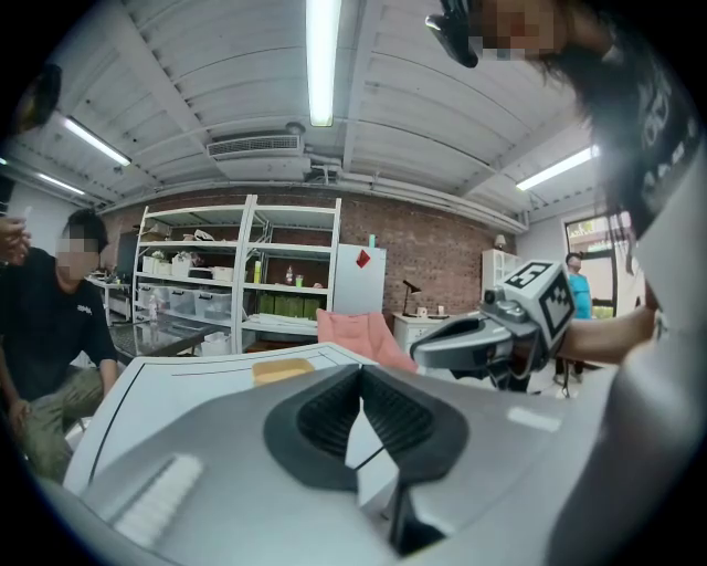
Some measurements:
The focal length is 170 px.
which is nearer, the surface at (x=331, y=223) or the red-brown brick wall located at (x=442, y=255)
surface at (x=331, y=223)
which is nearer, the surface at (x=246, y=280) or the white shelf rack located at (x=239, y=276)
white shelf rack located at (x=239, y=276)
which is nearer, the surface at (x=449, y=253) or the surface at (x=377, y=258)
surface at (x=377, y=258)
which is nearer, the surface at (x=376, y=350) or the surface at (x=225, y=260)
surface at (x=376, y=350)
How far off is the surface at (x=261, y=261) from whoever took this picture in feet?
7.1
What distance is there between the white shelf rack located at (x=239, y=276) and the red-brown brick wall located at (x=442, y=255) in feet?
10.0
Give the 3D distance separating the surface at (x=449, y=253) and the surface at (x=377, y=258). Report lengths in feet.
5.6
